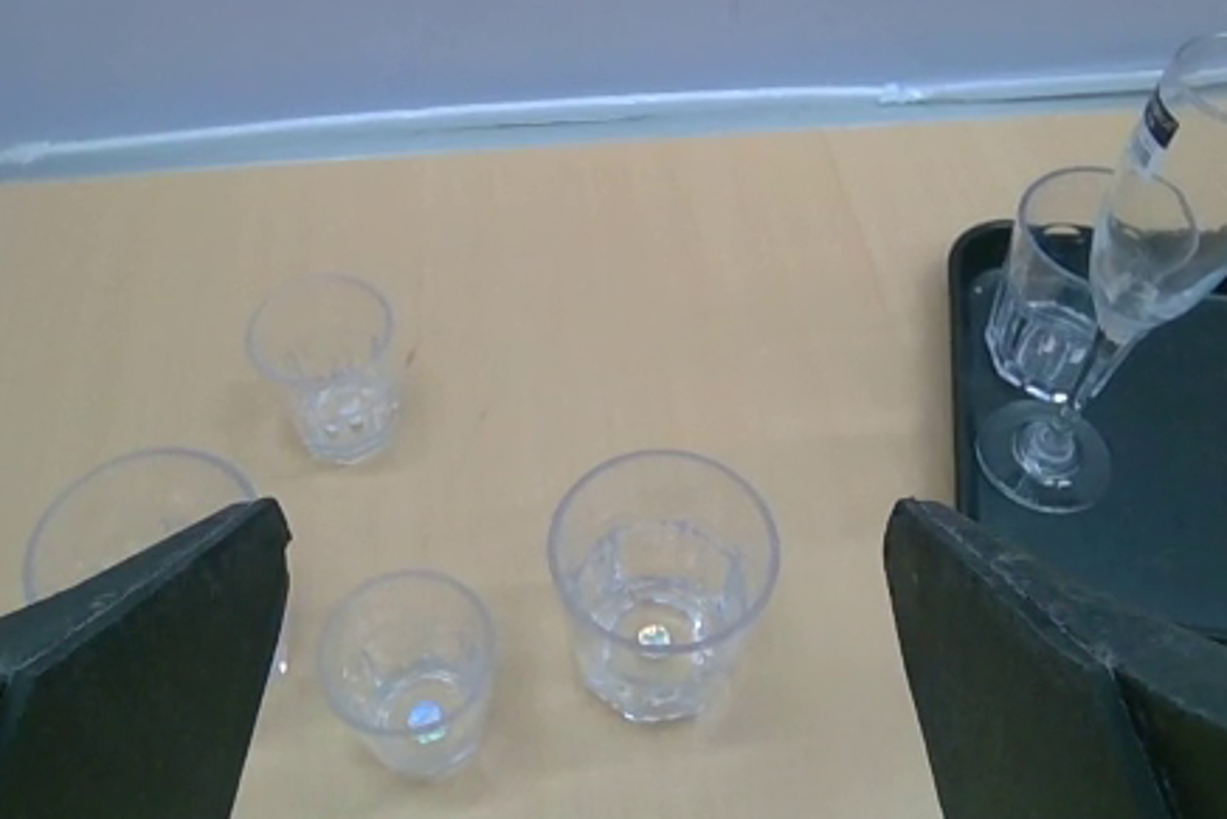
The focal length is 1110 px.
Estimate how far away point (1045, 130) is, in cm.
68.3
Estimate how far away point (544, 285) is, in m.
0.594
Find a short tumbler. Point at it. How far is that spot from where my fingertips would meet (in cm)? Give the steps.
Where the fingertips would meet: pixel (586, 522), depth ~ 14.9 cm
Short tumbler: pixel (662, 541), depth ~ 46.0 cm
Forward = object depth - fingertip depth = 46.0 - 14.9 = 31.1 cm
Right of the fingertips ~ 2.0 cm
Down from the fingertips ~ 4.2 cm
Distance = sqrt(forward**2 + right**2 + down**2) = sqrt(31.1**2 + 2.0**2 + 4.2**2) = 31.4 cm
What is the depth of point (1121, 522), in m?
0.511
